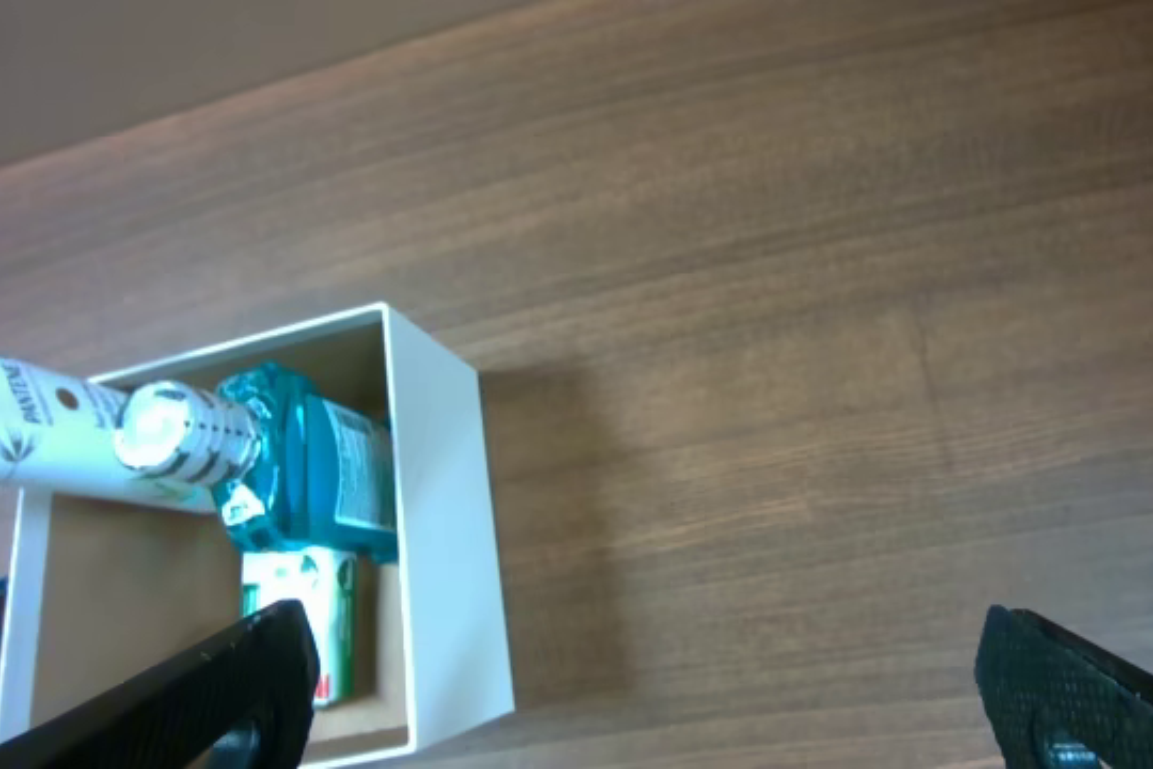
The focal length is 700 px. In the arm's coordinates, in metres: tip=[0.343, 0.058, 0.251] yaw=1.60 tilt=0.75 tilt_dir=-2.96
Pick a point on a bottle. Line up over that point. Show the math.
Bottle: pixel (289, 456)
Going straight down, the gripper lands at: (740, 614)
Gap right in the image ≈ -0.166 m
Gap up in the image ≈ 0.057 m
Image right, in the arm's axes = (cos(yaw), sin(yaw)) = (cos(1.60), sin(1.60)) = (-0.029, 1.000)
Image up, in the arm's axes = (-sin(yaw), cos(yaw)) = (-1.000, -0.029)
Move = gap right × image right + gap up × image up = -0.166 × (-0.029, 1.000) + 0.057 × (-1.000, -0.029) = (-0.052, -0.168) m
Target = tip + move = (0.343, 0.058) + (-0.052, -0.168) = (0.291, -0.110) m
Length of the move = √((-0.052)² + (-0.168)²) = 0.176 m
Already lined up (within 0.02 m)? 0.176 ≥ 0.02, so no
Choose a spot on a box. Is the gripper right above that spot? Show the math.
Box: pixel (122, 567)
Going straight down, the gripper lands at: (740, 614)
Gap right in the image ≈ -0.313 m
Gap up in the image ≈ 0.018 m
Image right, in the arm's axes = (cos(yaw), sin(yaw)) = (cos(1.60), sin(1.60)) = (-0.029, 1.000)
Image up, in the arm's axes = (-sin(yaw), cos(yaw)) = (-1.000, -0.029)
Move = gap right × image right + gap up × image up = -0.313 × (-0.029, 1.000) + 0.018 × (-1.000, -0.029) = (-0.009, -0.314) m
Target = tip + move = (0.343, 0.058) + (-0.009, -0.314) = (0.334, -0.256) m
Length of the move = √((-0.009)² + (-0.314)²) = 0.314 m
Lined up (within 0.02 m)? 0.314 ≥ 0.02, so no
